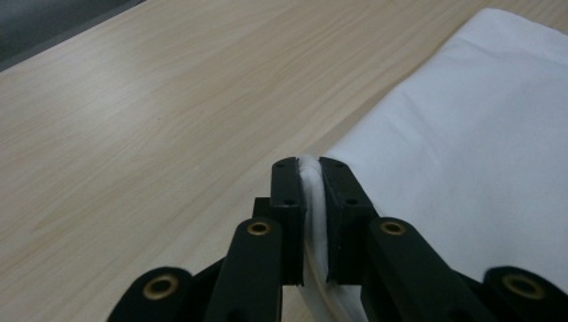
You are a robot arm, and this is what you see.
How far is the cloth at pixel column 468, row 134 from me, looking through this camera, in inches? Roughly is fine.
Answer:
8 in
I'm wondering how far point column 315, row 242 is from the cloth at pixel column 468, row 134. Report lengths in inches. Roughly is fine.
Answer:
7 in
How far away does point column 27, row 103 sit from the point where this was shot, in inches? Roughly is fine.
Answer:
10 in
what is distance of point column 402, row 57 to the camera
Report lengths in inches. Roughly is fine.
Answer:
10 in
delta depth point column 326, row 105 vs point column 315, row 242, in inches? Roughly is fine.
Answer:
5 in
How far does point column 165, row 171 lie from the point of view of this shot, in inches? Roughly is fine.
Answer:
8 in
Compute the depth of point column 51, row 238 in camera coordinates. Report lengths in inches. Roughly is fine.
Answer:
7 in
What's the camera depth reading for point column 434, row 169, in inches? Roughly is fine.
Answer:
8 in
